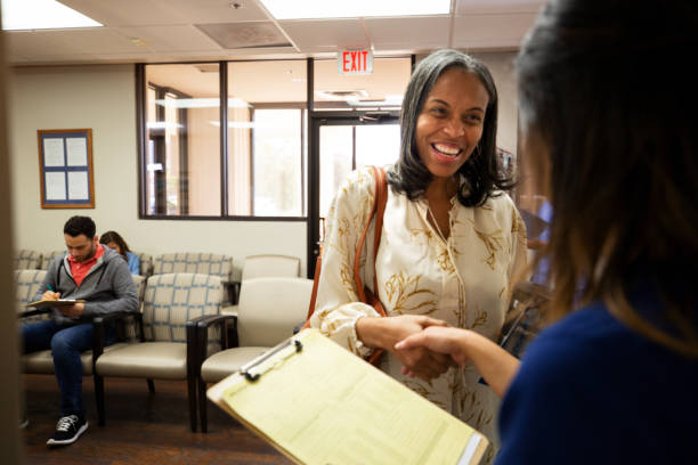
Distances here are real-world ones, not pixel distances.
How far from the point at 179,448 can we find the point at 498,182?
261 cm

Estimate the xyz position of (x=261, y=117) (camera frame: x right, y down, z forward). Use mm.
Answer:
(-1065, -1399, 5680)

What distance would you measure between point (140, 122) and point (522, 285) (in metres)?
5.67

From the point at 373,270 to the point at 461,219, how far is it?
253 mm

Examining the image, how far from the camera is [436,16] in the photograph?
403 centimetres

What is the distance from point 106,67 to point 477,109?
5862 mm

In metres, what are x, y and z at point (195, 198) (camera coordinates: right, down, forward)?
(-1.93, -0.42, 5.85)

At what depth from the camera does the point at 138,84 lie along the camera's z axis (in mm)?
5641

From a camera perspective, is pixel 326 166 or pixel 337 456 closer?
pixel 337 456

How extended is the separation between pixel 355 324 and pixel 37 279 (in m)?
3.78

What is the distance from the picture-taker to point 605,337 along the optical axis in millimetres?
330

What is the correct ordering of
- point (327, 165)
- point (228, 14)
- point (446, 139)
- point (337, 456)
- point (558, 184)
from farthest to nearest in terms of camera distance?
1. point (327, 165)
2. point (228, 14)
3. point (446, 139)
4. point (337, 456)
5. point (558, 184)

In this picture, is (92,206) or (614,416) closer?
(614,416)

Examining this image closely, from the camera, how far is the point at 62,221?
19.4 ft

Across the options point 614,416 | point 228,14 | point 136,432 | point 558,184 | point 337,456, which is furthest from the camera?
point 228,14

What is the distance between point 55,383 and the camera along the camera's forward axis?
3.93 metres

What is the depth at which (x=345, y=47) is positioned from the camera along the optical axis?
16.0 feet

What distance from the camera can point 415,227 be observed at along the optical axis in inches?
44.3

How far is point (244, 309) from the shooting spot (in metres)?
3.33

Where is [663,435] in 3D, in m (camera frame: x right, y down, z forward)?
(0.21, 0.14, 0.31)

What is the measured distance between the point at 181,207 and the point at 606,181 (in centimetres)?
592

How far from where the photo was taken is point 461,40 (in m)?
4.62

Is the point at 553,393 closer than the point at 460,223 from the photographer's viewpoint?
Yes
